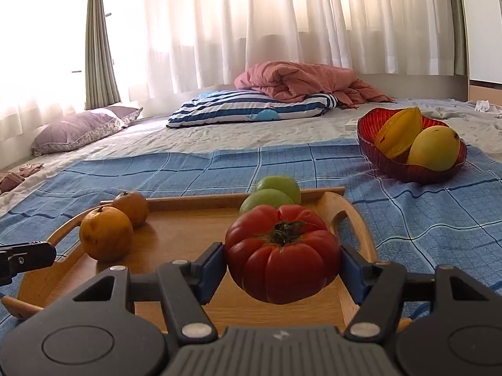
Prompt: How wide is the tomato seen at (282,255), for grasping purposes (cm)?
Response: 5.2 centimeters

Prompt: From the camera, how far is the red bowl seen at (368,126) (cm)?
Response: 55.5 centimeters

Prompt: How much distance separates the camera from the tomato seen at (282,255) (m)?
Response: 0.119 meters

